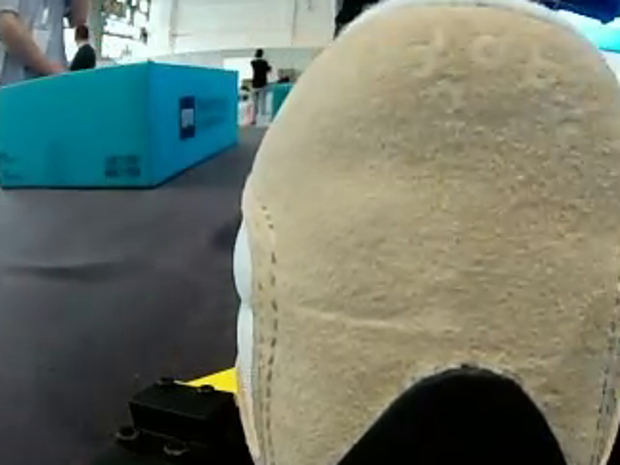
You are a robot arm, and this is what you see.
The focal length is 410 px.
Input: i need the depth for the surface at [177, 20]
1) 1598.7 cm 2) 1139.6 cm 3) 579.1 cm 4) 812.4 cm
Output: 3) 579.1 cm
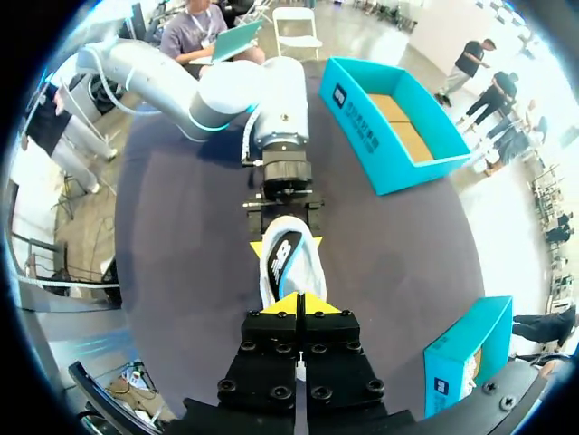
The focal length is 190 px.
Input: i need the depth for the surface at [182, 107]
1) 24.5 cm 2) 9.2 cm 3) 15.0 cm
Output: 1) 24.5 cm
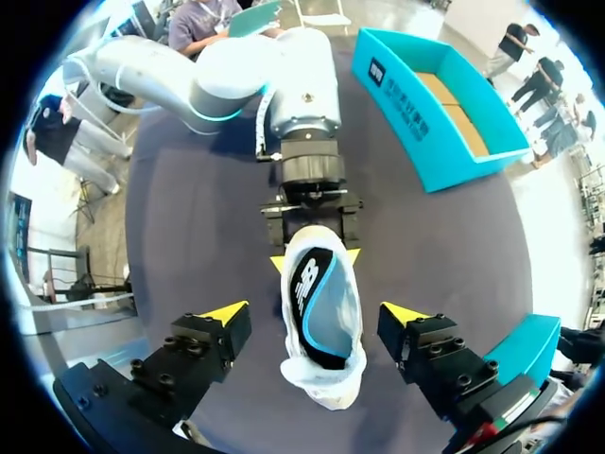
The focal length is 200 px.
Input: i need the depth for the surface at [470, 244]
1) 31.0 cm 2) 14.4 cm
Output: 1) 31.0 cm
